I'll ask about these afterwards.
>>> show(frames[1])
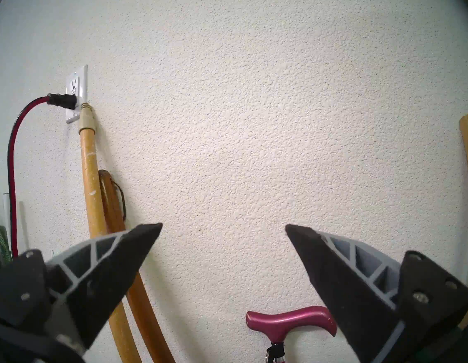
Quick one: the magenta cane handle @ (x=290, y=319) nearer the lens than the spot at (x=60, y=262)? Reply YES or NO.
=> NO
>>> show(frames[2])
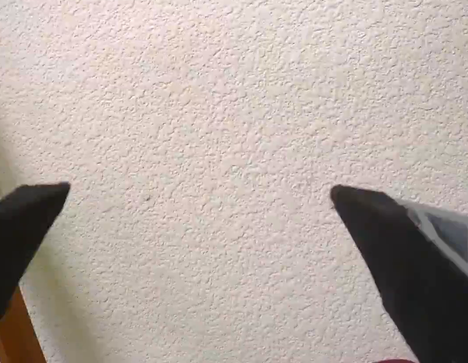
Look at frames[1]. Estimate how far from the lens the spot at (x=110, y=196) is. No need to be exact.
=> 31 cm
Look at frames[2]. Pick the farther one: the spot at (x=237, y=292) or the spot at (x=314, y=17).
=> The spot at (x=237, y=292)
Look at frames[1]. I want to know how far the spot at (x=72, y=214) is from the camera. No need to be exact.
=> 37 cm
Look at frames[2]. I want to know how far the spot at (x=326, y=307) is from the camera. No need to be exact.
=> 29 cm
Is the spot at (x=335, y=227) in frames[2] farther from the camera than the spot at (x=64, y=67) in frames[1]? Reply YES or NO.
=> NO
